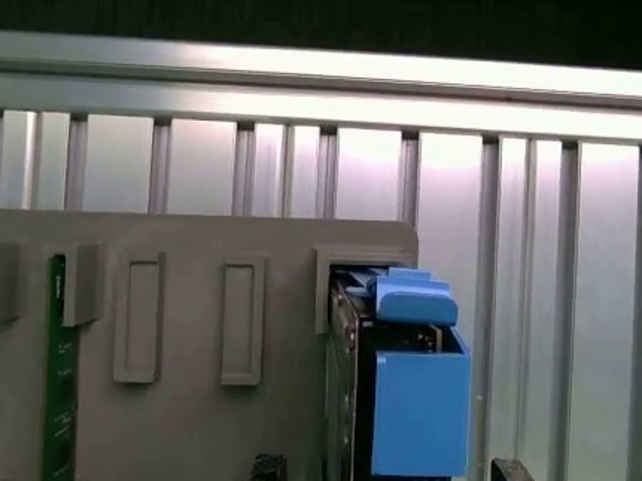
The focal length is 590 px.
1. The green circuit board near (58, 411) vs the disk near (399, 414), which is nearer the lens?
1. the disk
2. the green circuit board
1
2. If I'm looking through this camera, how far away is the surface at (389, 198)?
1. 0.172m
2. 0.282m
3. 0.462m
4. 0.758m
2
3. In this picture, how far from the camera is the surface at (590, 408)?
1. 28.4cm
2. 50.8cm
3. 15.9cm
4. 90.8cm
1
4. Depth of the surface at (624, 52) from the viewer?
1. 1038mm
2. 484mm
1
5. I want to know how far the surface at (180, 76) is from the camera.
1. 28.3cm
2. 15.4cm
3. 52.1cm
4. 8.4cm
1
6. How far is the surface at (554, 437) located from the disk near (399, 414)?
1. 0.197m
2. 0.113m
1
